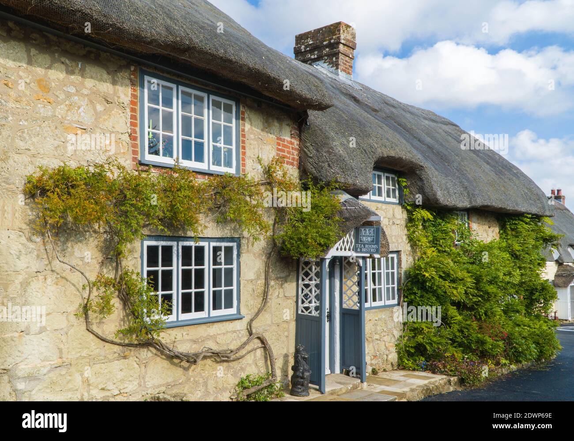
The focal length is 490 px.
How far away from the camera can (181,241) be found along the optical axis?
5.97m

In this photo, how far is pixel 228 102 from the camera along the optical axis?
670cm

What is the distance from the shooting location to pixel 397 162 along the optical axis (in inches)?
371

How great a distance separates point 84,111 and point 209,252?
2.22 metres

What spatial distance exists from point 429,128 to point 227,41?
9.01 metres

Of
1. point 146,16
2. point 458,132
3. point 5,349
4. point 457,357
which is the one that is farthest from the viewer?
point 458,132

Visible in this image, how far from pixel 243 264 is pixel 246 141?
170cm

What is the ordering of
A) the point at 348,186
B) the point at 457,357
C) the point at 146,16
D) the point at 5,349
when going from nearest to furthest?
1. the point at 5,349
2. the point at 146,16
3. the point at 348,186
4. the point at 457,357

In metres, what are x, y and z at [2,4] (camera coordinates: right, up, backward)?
(-2.59, 1.97, -4.52)

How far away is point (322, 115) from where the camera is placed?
8500 mm

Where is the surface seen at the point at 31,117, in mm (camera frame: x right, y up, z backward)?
(-2513, 1013, -4859)

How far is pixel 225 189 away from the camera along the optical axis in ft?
20.5

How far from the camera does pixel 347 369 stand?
27.6 feet

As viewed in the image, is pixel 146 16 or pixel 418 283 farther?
pixel 418 283

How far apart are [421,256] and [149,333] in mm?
6269

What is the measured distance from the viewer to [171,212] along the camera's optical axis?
18.5ft

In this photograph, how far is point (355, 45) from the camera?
578 inches

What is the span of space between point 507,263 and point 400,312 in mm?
3456

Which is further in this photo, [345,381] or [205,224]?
[345,381]

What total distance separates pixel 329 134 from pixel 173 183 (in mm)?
3166

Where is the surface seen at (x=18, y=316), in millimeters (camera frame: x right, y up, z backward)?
(-2505, -897, -4621)

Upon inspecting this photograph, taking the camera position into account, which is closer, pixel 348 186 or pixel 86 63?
pixel 86 63

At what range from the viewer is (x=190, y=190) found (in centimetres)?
575
